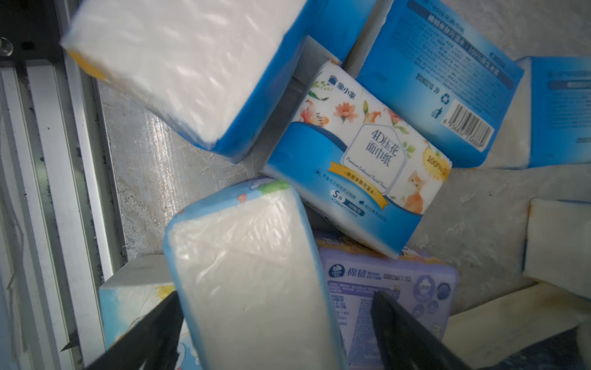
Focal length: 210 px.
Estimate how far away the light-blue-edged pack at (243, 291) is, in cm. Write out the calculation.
Physical size ≈ 5.2 cm
Edges: (183, 310), (321, 267)
Size in pixels = √((321 - 183)² + (310 - 267)²) = 145 px
Distance from the camera = focal length × physical size / size in pixels = 210 × 5.2 / 145 = 7.5 cm
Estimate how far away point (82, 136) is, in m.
0.186
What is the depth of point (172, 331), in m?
0.084
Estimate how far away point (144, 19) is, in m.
0.072
